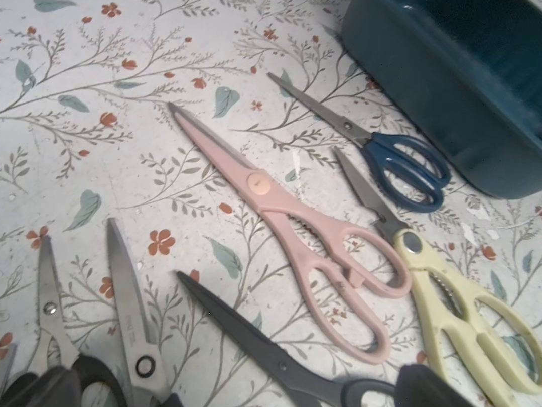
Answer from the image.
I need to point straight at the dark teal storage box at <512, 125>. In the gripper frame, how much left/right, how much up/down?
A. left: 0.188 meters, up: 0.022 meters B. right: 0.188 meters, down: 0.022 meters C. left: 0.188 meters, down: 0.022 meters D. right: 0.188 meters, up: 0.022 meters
D

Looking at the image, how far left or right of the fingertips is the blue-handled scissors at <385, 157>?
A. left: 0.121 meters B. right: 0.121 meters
B

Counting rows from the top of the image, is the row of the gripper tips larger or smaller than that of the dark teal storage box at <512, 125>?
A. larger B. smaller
A

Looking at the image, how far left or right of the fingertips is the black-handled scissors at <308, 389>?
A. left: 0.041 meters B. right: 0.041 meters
B

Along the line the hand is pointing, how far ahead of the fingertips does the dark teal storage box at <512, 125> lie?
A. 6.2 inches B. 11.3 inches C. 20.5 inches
A

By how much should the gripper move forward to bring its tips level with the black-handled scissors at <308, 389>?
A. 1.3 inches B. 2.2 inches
B

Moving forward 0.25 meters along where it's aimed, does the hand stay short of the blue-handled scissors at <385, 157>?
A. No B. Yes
A

